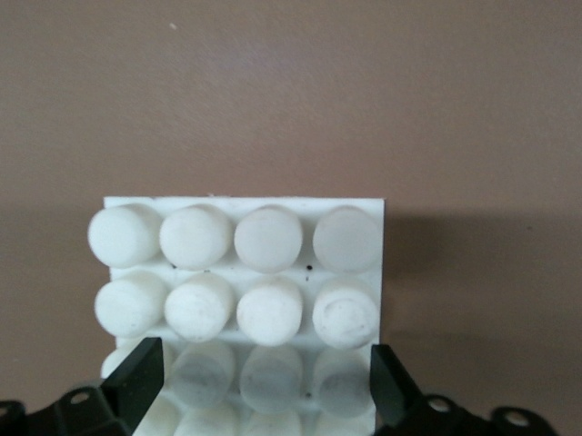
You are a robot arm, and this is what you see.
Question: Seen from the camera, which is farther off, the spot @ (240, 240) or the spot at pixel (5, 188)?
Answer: spot at pixel (5, 188)

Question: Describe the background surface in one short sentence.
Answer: It is a plain brown surface.

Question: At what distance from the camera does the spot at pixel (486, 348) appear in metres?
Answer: 0.159

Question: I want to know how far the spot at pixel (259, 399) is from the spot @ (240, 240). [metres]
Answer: 0.062

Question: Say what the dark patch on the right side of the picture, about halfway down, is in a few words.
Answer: a shadow

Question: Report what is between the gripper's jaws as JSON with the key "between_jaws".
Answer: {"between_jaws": "white board with rows of round white pegs"}

